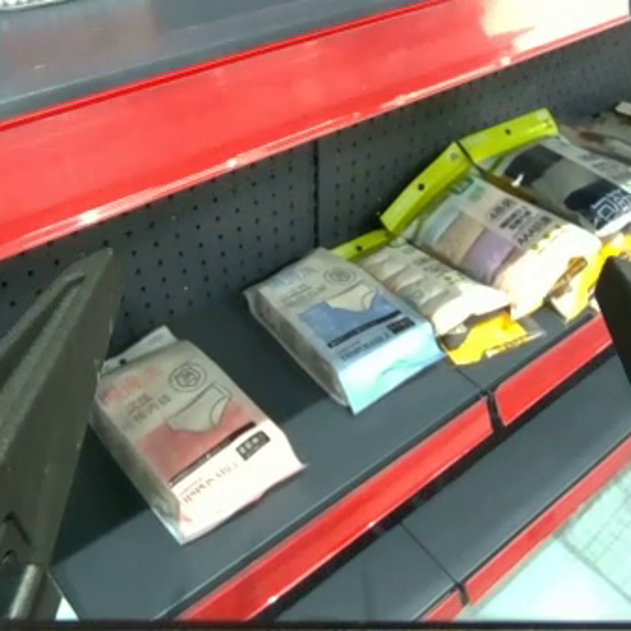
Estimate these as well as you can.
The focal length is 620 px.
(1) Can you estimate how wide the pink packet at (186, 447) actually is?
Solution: ~13.0 cm
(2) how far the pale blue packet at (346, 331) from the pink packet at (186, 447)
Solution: ~20.1 cm
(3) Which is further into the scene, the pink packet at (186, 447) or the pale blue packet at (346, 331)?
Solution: The pale blue packet
